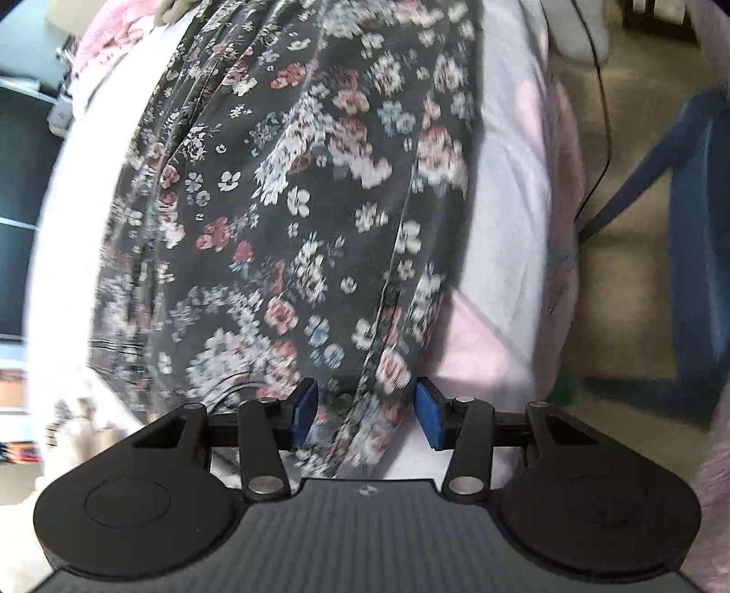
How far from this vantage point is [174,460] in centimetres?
6.3

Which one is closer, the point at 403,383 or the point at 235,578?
the point at 235,578

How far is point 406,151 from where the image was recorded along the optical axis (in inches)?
6.27

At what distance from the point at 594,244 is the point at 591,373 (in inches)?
10.26

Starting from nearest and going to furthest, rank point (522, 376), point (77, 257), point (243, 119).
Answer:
point (522, 376) → point (243, 119) → point (77, 257)

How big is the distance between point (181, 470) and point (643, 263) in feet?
2.533

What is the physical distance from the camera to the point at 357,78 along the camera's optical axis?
0.162 metres

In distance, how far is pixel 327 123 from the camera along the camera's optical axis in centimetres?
16.2

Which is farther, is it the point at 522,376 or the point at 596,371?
the point at 596,371

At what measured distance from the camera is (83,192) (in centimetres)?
37.1

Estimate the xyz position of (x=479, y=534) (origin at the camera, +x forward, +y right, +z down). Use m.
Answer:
(0.048, 0.020, 0.038)

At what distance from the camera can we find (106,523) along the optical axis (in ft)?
0.131

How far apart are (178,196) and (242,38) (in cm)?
14.9

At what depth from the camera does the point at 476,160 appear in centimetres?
15.1

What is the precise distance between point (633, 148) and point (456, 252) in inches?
30.50

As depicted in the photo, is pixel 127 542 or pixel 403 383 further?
pixel 403 383

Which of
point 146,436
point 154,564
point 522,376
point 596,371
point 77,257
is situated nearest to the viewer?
point 154,564

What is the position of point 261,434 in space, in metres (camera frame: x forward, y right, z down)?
(0.081, -0.027, 0.031)

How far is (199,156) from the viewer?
185mm

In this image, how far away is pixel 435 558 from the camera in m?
0.043

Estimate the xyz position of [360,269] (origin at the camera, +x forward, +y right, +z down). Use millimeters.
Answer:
(158, -3, -21)

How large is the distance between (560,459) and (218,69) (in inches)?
12.22

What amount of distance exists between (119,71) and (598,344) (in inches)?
45.38
